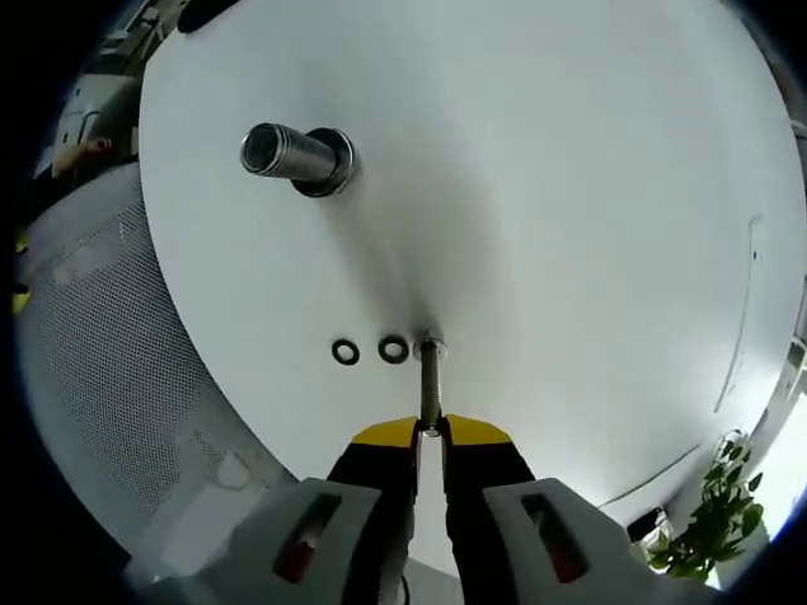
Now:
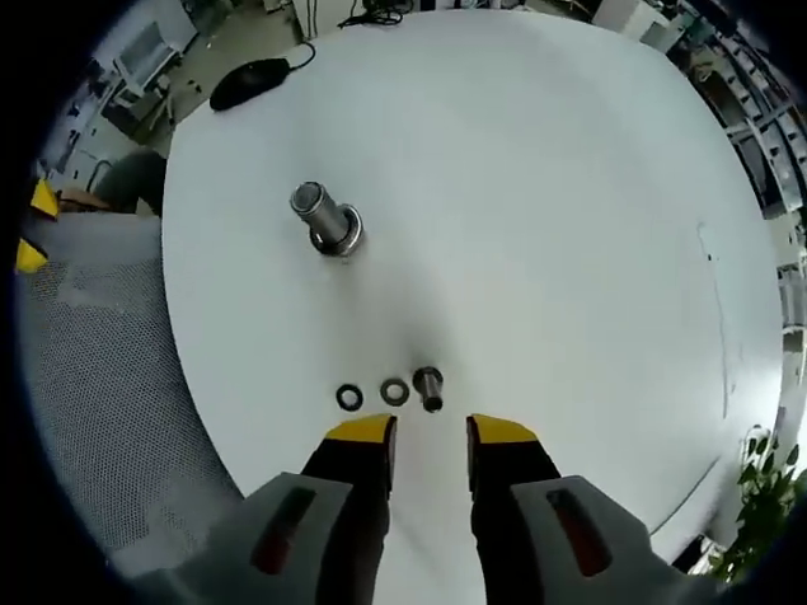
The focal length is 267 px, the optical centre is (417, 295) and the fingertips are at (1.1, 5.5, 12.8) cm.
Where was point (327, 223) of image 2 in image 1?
[304, 162]
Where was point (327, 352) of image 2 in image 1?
[317, 307]
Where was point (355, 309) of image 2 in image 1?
[348, 258]
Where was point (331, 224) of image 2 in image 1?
[311, 161]
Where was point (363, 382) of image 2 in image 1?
[359, 338]
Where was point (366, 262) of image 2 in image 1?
[361, 200]
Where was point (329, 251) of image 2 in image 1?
[316, 190]
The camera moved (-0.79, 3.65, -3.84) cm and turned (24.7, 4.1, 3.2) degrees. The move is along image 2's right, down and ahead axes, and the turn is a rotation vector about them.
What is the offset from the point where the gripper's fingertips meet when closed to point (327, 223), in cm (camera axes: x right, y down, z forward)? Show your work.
Match in image 1: (304, 162)
Lens distortion: too large to triangulate
Depth ≈ 13.9 cm
Right of the camera ≈ -5.0 cm
Down from the camera ≈ -4.1 cm
From the fingertips = (right, down, depth) - fingertips = (-5.0, -4.1, 13.9) - (1.1, 5.5, 12.8) = (-6.1, -9.6, 1.1) cm
If I closed now, would that point be between the fingertips? no
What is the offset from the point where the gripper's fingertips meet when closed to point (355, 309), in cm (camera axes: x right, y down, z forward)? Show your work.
Match in image 1: (348, 258)
Lens distortion: small
Without the rotation = (348, 258) rotated by (-24.7, -4.1, -3.2) degrees = (325, 381)
Shift in y = 381 - 309 = 72 px
Pixels from centre = 381 - 295 = 86 px
Depth = (focal length × move down - pixels from centre × move ahead) / shift = (267 × 3.65 - 86 × (-3.84)) / 72 = (974.55 - (-330.24)) / 72 = 1304.79 / 72 = 18.1 cm
Right of the camera = (x - centre x) × depth / focal length = (355 - 417) × 18.1 / 267 = -4.2 cm
Down from the camera = (y - centre y) × depth / focal length = (309 - 295) × 18.1 / 267 = 0.9 cm
From the fingertips = (right, down, depth) - fingertips = (-4.2, 0.9, 18.1) - (1.1, 5.5, 12.8) = (-5.3, -4.6, 5.3) cm
If I closed now, would that point be between the fingertips? no
